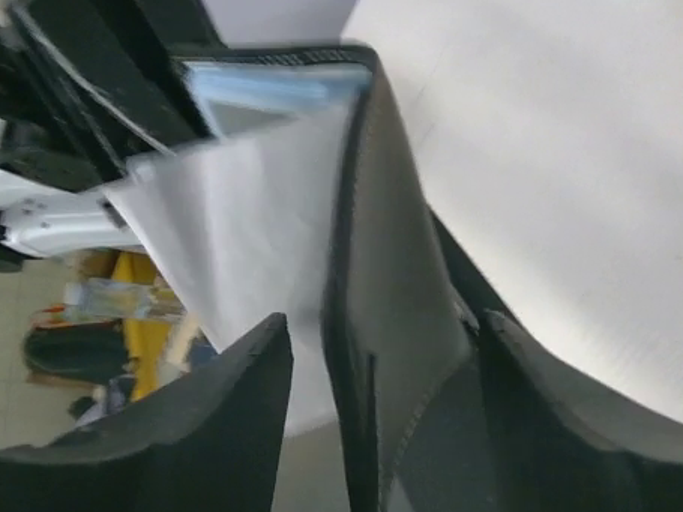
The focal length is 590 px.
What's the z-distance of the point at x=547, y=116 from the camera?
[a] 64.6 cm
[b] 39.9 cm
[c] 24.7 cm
[b] 39.9 cm
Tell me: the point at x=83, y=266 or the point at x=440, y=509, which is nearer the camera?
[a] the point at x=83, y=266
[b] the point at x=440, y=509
[b] the point at x=440, y=509
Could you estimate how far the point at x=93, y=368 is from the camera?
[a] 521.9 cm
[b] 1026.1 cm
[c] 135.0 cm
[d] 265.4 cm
[d] 265.4 cm
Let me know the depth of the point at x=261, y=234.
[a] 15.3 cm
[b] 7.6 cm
[a] 15.3 cm
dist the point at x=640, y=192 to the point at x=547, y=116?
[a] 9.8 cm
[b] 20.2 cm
[a] 9.8 cm
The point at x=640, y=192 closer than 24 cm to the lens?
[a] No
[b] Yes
[a] No
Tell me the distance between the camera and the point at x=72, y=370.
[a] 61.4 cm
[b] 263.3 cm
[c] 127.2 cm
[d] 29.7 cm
[b] 263.3 cm
